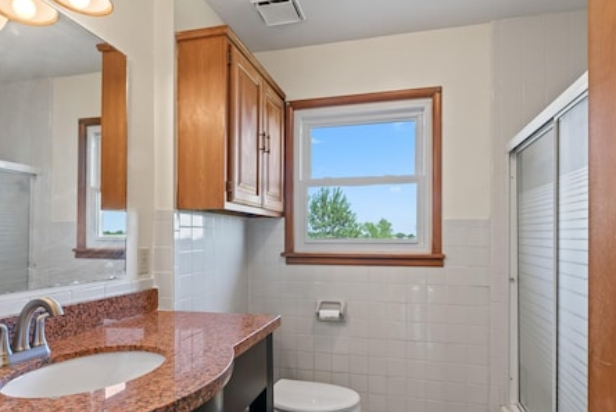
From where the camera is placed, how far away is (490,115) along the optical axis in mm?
2189

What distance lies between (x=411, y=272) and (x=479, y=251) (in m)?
0.38

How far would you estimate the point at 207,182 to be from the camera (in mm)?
1610

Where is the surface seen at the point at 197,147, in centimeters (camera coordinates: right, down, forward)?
(-47, -25, 164)

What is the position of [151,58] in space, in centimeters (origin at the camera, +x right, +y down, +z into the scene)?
(-67, -63, 166)

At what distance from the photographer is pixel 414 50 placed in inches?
90.9

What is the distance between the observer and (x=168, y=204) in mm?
1614

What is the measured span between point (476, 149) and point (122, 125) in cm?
180

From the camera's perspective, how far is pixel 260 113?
1.99m

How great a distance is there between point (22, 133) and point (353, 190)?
5.72 feet

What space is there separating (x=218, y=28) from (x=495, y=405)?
2332 millimetres

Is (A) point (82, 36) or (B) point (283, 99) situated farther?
(B) point (283, 99)

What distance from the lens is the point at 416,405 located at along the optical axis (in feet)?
7.13

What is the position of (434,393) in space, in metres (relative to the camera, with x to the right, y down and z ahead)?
(0.71, 1.06, 2.16)

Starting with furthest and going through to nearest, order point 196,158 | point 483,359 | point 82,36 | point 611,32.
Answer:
1. point 483,359
2. point 196,158
3. point 82,36
4. point 611,32

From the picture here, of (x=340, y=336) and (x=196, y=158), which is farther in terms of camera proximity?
(x=340, y=336)

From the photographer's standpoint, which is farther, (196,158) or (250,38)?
(250,38)

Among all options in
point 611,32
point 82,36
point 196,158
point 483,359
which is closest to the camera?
point 611,32

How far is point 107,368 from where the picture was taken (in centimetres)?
105

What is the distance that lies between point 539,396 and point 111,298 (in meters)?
1.86

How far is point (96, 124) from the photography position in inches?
54.2

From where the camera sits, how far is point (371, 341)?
2.25 meters

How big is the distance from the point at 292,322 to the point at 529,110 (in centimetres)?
179
